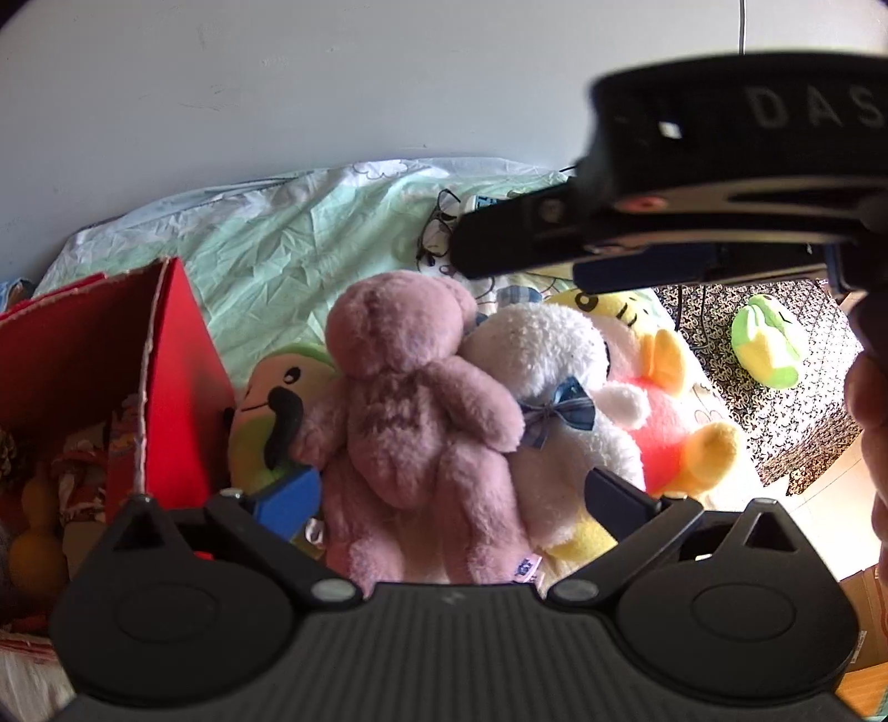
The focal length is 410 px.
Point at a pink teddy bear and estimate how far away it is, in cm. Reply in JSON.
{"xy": [411, 400], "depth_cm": 16.6}
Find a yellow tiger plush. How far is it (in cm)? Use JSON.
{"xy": [661, 356], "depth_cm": 23.0}
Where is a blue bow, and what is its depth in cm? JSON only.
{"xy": [561, 389], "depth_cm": 18.4}
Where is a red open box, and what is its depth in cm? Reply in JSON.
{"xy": [167, 367], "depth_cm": 14.7}
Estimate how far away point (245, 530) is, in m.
0.075
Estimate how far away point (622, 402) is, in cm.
18.7
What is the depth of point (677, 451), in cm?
19.8
